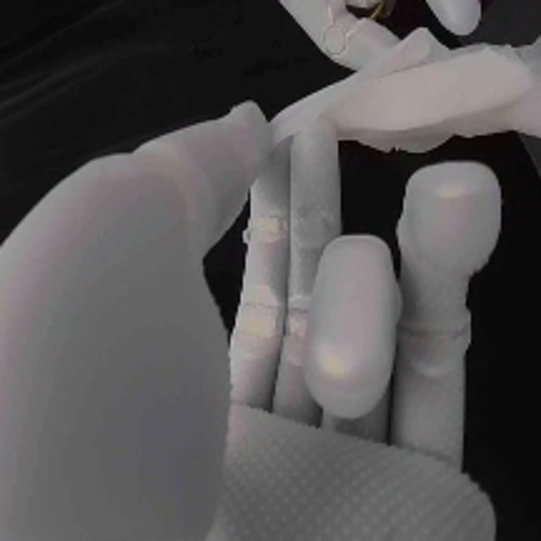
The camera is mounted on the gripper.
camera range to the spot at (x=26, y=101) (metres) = 0.865
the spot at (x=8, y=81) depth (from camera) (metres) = 0.937
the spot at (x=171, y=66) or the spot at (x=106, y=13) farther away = spot at (x=106, y=13)
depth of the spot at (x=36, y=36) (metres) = 0.941
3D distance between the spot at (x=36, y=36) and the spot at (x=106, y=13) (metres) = 0.322
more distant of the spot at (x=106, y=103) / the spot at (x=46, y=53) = spot at (x=46, y=53)
